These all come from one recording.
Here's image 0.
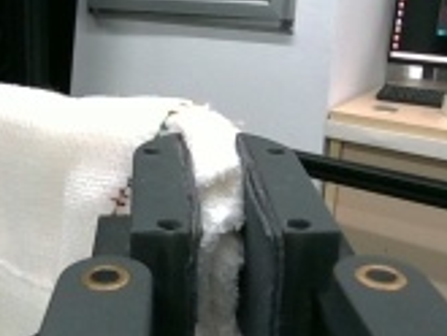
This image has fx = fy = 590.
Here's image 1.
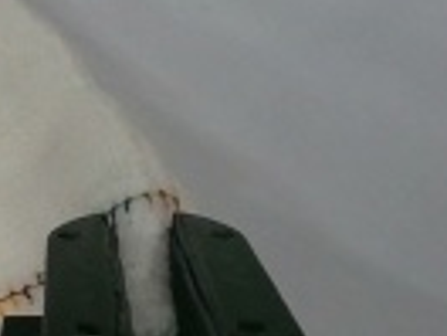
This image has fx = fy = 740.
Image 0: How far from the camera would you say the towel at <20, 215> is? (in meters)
0.159 m

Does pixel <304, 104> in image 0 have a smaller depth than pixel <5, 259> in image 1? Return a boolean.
False

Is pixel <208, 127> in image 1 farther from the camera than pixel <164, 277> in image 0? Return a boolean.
True

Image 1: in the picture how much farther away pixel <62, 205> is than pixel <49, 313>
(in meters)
0.043 m

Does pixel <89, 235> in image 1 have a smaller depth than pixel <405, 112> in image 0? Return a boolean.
True

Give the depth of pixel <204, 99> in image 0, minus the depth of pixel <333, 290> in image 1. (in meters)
1.427 m

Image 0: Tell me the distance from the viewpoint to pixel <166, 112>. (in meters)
0.135 m

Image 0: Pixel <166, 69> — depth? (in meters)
1.606 m

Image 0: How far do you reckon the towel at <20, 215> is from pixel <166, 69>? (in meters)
1.479 m

